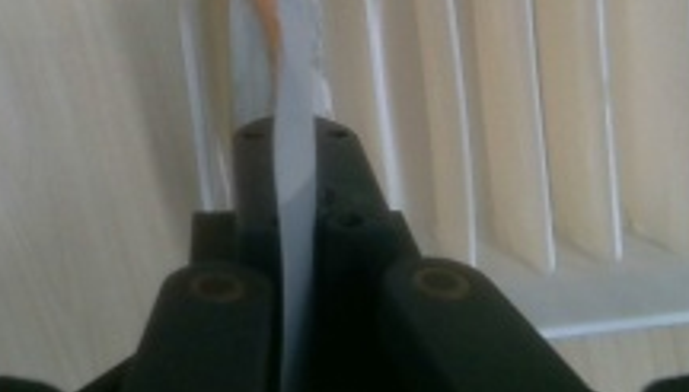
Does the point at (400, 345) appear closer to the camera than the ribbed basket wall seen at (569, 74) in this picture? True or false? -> true
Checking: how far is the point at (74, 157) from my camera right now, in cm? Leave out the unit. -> 29.5
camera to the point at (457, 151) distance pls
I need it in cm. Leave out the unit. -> 30.5
